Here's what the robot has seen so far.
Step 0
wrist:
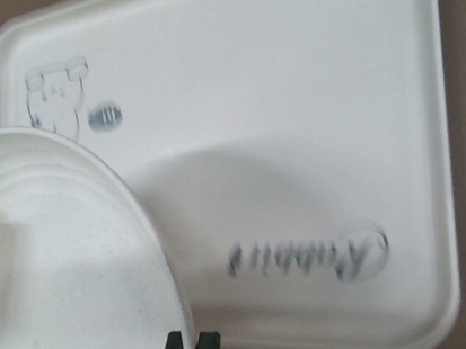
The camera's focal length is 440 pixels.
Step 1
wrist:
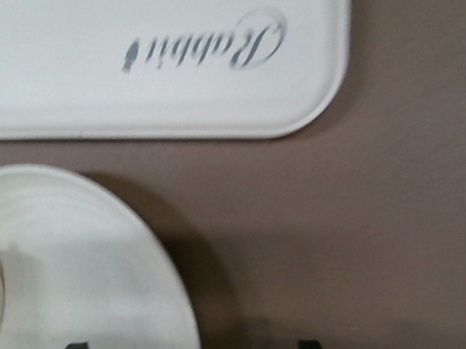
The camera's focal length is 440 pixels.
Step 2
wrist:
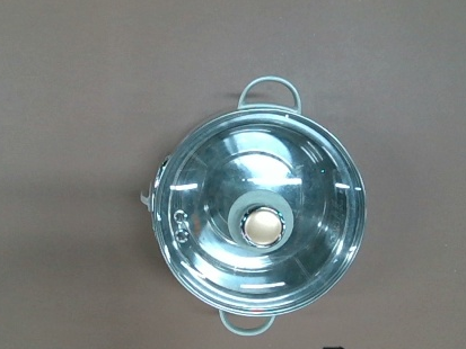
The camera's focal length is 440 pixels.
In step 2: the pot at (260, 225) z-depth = 44 centimetres
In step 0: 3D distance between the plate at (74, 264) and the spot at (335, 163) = 14 centimetres
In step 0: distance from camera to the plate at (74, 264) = 19 centimetres
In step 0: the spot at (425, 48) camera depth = 21 centimetres
